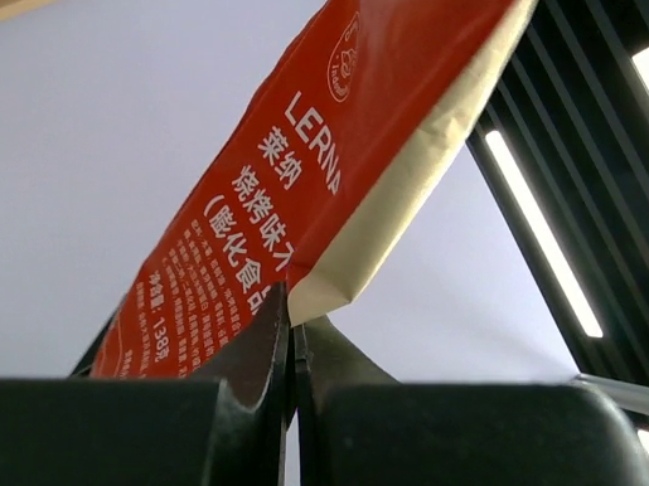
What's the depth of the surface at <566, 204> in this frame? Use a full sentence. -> The surface at <566, 204> has a depth from the camera of 99.6 in.
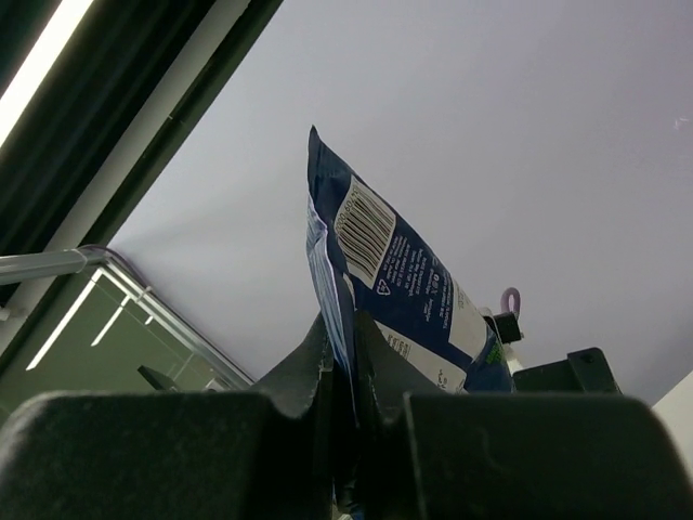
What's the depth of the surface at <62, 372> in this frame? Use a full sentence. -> The surface at <62, 372> has a depth from the camera of 112.6 in.
